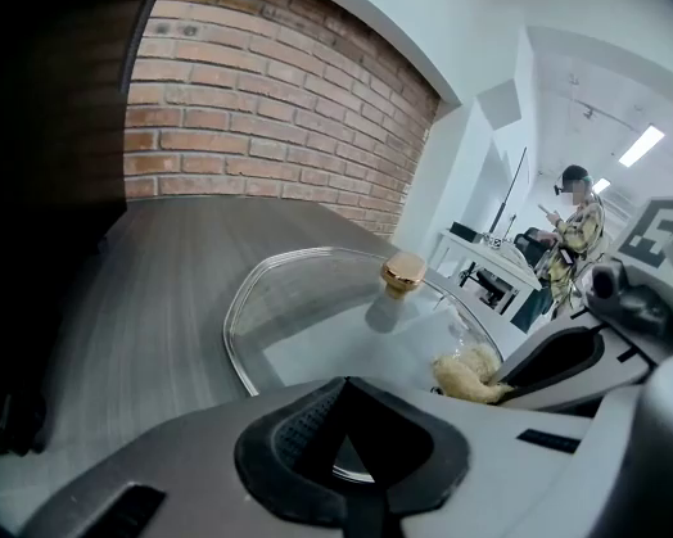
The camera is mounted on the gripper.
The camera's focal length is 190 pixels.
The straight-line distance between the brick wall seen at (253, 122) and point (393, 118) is 58.6 centimeters.
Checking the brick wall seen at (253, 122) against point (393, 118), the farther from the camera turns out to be point (393, 118).
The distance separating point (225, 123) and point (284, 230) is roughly 37.5 centimeters.
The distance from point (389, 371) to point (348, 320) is 6.6 centimeters.
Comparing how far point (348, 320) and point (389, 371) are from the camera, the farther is point (348, 320).
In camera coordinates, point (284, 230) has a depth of 37.2 centimeters.
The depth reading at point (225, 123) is 41.7 centimeters.
